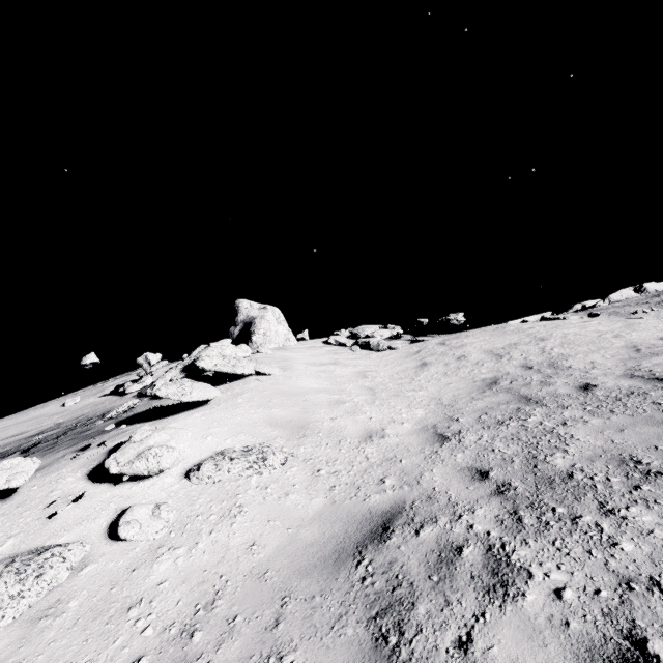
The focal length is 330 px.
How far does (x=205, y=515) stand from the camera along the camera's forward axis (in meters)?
3.59

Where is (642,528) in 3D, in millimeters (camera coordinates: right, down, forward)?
(2261, 1434, 2408)

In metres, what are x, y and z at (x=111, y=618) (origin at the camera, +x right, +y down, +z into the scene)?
(-1.73, 2.26, 2.60)

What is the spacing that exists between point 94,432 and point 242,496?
15.8ft

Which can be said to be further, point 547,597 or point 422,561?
point 422,561

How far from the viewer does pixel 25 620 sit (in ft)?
8.75

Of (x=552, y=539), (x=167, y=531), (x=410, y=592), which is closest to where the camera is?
(x=410, y=592)

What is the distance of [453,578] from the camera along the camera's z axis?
7.68 feet

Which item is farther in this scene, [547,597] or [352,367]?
[352,367]

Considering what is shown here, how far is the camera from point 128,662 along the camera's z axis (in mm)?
2240

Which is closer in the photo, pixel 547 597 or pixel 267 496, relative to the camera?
pixel 547 597

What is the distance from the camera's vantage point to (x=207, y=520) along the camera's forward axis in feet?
11.5

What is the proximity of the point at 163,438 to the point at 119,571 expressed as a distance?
1793 millimetres

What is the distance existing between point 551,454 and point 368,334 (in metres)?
11.6

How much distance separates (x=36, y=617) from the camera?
2.67 m

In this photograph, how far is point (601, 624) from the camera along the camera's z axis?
5.91ft

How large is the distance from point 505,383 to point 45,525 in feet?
27.2

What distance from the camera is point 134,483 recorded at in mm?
4285

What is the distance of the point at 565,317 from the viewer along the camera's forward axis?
1675 centimetres

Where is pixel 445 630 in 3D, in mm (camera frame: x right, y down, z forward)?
(679, 1772, 1966)

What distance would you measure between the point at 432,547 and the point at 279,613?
4.17 feet

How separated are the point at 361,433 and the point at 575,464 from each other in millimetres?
2943

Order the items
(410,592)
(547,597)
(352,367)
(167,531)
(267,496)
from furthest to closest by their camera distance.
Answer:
(352,367) > (267,496) > (167,531) > (410,592) > (547,597)
